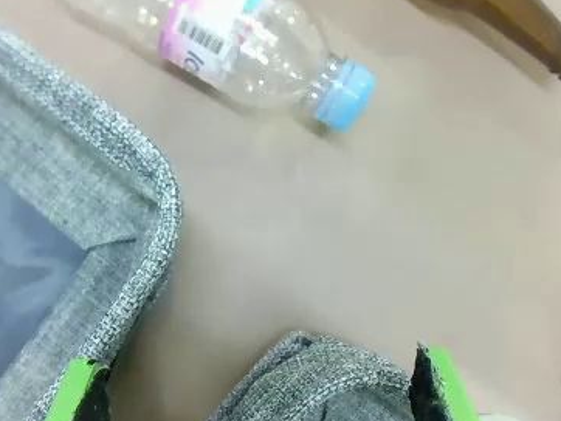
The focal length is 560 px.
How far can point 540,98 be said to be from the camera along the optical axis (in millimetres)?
317

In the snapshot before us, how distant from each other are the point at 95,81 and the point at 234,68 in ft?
0.240

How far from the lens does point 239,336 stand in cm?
25.8

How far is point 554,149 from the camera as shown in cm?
31.4

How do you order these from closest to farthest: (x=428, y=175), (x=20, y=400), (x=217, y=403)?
(x=20, y=400) < (x=217, y=403) < (x=428, y=175)

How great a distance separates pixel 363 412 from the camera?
0.245 meters

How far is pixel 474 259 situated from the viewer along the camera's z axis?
0.292m

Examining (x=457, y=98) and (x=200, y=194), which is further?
(x=457, y=98)

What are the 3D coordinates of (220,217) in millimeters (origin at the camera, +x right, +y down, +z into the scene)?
(-28, 3, 264)

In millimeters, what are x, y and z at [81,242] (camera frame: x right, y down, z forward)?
(-89, 14, 240)

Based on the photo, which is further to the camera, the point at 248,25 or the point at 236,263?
the point at 236,263

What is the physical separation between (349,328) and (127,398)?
0.366 feet

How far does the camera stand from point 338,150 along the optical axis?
11.10 inches

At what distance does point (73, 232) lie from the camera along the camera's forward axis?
239mm

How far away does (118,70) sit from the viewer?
0.861 ft

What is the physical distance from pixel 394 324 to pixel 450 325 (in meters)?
0.033

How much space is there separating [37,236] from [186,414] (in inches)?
4.22

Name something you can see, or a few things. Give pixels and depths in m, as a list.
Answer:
- basket (313,370): 0.181 m
